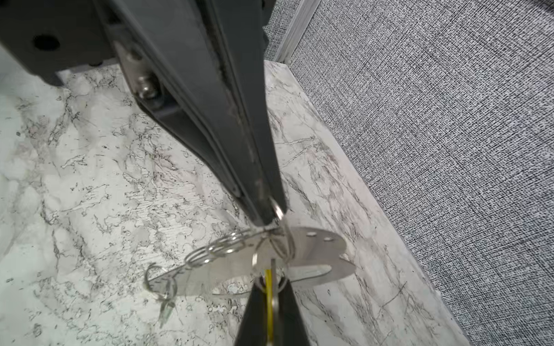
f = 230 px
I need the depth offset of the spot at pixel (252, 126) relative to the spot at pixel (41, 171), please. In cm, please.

roughly -22.2 centimetres

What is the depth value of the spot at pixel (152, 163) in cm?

roughly 37.1 centimetres

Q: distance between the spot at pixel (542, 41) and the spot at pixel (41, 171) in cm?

roughly 79.6 centimetres

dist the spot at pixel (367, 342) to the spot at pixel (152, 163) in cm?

roughly 43.8 centimetres

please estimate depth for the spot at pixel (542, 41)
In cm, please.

roughly 38.9 centimetres

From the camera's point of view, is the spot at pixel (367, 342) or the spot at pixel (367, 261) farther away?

the spot at pixel (367, 261)

